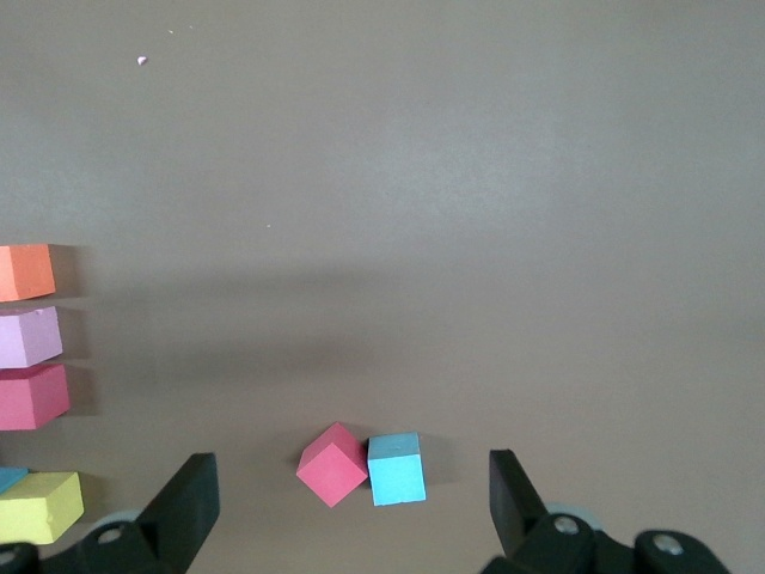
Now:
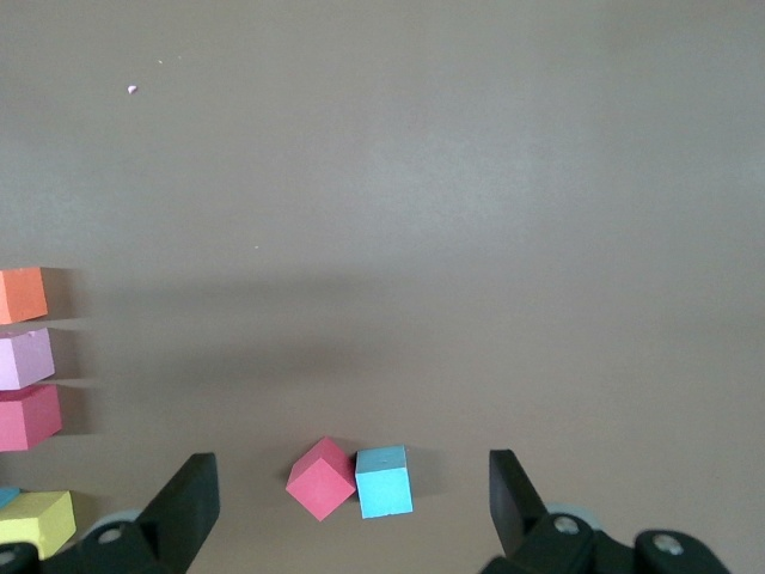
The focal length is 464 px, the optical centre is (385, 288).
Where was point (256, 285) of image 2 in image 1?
[268, 265]
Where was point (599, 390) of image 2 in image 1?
[620, 379]
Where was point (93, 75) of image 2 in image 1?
[102, 46]
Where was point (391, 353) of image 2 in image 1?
[405, 337]
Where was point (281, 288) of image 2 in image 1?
[293, 269]
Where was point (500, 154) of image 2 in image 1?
[522, 132]
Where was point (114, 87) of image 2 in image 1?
[123, 58]
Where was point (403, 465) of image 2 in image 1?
[416, 452]
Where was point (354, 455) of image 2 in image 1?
[366, 441]
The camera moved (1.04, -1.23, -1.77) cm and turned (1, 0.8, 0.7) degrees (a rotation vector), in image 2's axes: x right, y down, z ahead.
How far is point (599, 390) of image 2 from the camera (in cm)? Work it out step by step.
Same point in image 1: (620, 379)
Lens distortion: small
Without the rotation = (620, 379) rotated by (-1, -0.8, -0.7) degrees = (614, 384)
Disparity in x = 614 - 599 = 15 px
Pixels from centre = 614 - 385 = 229 px
Depth = (focal length * move right - pixels from centre * move ahead) / disparity = (464 * 1.04 - 229 * (-1.77)) / 15 = (482.56 - (-405.33)) / 15 = 887.89 / 15 = 59.2 cm
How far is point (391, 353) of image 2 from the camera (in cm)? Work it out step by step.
Same point in image 1: (405, 337)
Lens distortion: small
Without the rotation = (405, 337) rotated by (-1, -0.8, -0.7) degrees = (399, 345)
Disparity in x = 399 - 391 = 8 px, too small to triangulate
Depth: about 58.4 cm
